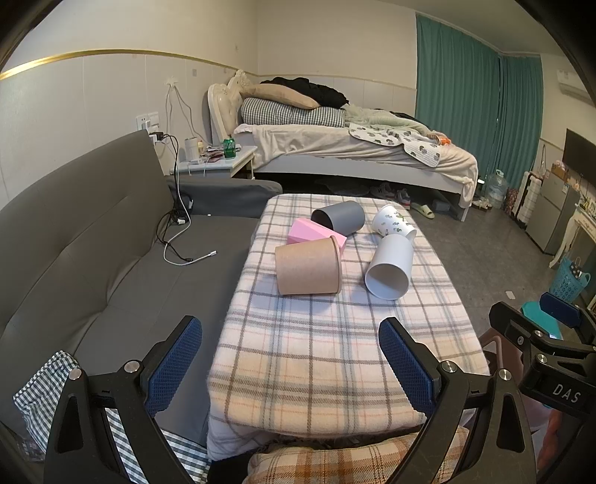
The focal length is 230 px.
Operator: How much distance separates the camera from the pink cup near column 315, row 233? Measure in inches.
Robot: 15 inches
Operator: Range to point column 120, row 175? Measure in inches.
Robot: 25 inches
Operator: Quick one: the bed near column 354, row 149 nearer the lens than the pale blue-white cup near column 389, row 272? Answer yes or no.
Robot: no
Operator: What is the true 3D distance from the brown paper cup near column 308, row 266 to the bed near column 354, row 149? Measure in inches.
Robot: 56 inches
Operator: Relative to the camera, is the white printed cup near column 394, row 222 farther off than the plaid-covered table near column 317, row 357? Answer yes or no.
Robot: yes
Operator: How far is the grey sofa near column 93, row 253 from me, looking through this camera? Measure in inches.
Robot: 21 inches
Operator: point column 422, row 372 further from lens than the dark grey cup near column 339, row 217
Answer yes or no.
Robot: no
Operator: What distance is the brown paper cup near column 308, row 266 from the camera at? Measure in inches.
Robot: 12 inches
